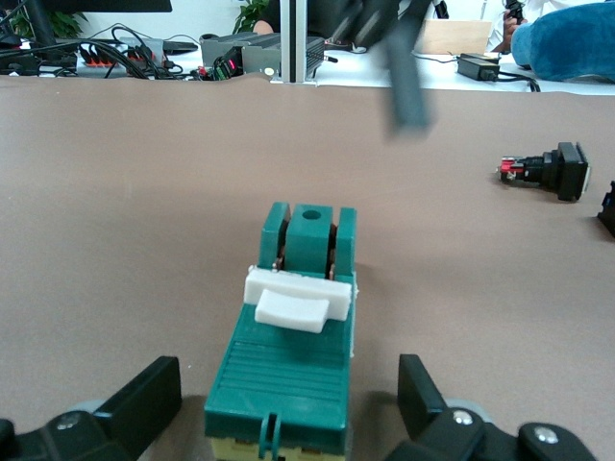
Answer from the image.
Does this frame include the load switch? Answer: yes
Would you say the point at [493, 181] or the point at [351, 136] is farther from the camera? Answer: The point at [351, 136], I'd say.
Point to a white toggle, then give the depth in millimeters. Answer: [298, 302], 125 mm
